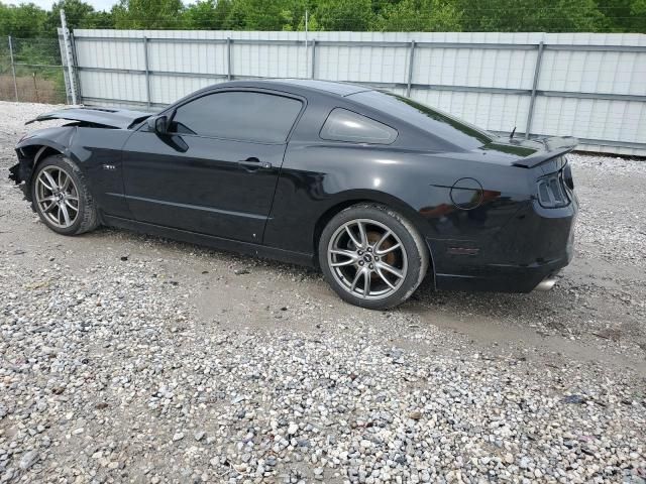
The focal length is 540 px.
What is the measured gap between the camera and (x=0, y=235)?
4.94m

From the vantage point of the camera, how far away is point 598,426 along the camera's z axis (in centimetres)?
259

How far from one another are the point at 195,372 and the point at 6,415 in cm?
89

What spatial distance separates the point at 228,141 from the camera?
13.3 ft

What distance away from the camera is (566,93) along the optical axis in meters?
11.6

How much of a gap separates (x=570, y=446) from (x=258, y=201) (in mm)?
2516

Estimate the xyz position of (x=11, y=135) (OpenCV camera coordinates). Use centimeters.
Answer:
(-625, -214, 1077)

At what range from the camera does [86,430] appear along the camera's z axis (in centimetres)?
244

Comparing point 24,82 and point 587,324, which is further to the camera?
point 24,82

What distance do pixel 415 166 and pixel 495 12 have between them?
34.5 meters

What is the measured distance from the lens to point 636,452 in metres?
2.41

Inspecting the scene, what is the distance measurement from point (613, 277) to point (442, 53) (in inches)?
360

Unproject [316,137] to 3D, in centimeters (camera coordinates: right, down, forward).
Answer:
(-5, -74, 380)

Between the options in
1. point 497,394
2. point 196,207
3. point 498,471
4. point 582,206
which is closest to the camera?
point 498,471

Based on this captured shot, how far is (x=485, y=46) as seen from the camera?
11930mm

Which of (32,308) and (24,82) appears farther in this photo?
(24,82)

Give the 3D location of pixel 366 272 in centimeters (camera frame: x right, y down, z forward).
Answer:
(30, 21, 371)

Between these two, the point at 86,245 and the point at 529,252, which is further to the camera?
the point at 86,245

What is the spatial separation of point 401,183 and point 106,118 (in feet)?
9.42

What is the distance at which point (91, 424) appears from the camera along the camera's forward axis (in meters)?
2.47

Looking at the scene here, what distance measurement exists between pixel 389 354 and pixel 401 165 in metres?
1.21

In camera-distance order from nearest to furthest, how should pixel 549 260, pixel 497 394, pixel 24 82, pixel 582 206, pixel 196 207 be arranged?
pixel 497 394 < pixel 549 260 < pixel 196 207 < pixel 582 206 < pixel 24 82

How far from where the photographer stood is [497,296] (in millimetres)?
4094
